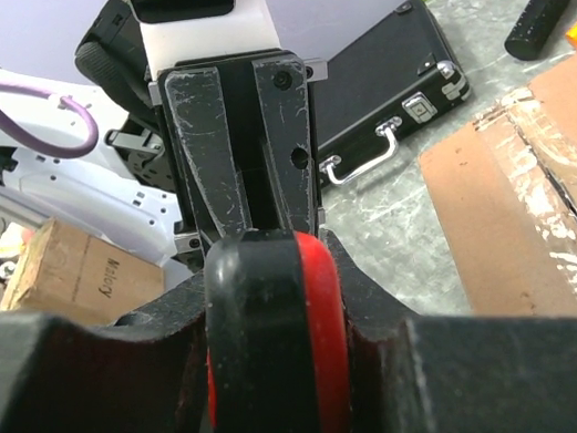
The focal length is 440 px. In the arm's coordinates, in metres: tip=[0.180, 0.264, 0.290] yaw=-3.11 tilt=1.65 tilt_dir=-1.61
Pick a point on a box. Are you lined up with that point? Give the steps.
Box: at (538, 186)
Spot straight below the gripper: (508, 389)
Error right in the picture ≈ 0.063 m
Error up in the picture ≈ 0.115 m
Picture right, in the arm's axes = (cos(yaw), sin(yaw)) = (cos(-3.11), sin(-3.11)) = (-1.000, -0.032)
Picture up, in the arm's axes = (-sin(yaw), cos(yaw)) = (0.032, -1.000)
Move = error right × picture right + error up × picture up = 0.063 × (-1.000, -0.032) + 0.115 × (0.032, -1.000) = (-0.059, -0.117) m
Target = tip + move = (0.180, 0.264) + (-0.059, -0.117) = (0.121, 0.147) m
Length of the move = √((-0.059)² + (-0.117)²) = 0.131 m
Lined up (within 0.02 m)? 0.131 ≥ 0.02, so no
